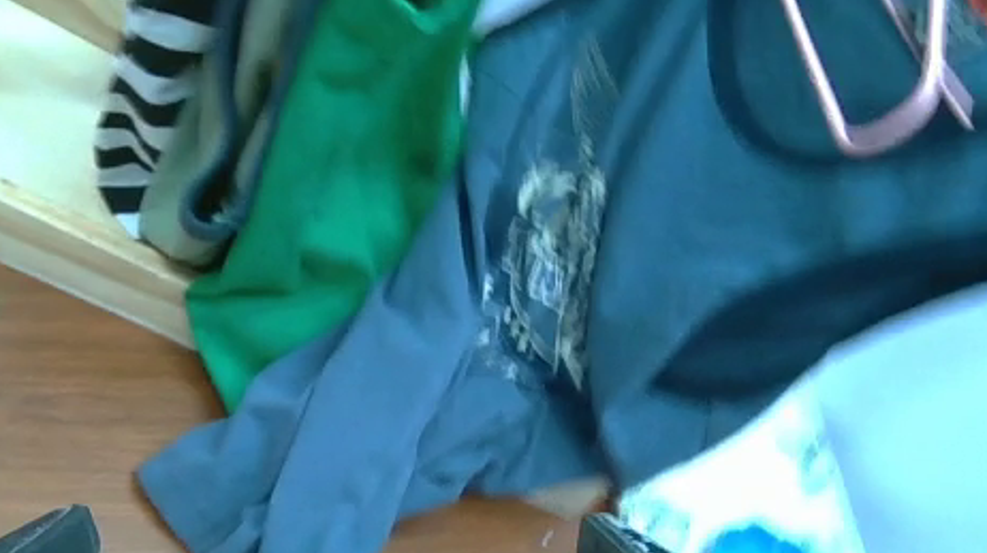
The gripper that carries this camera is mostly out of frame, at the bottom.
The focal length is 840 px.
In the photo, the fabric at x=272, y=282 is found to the left of the gripper.
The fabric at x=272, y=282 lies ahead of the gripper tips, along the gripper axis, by 284 mm.
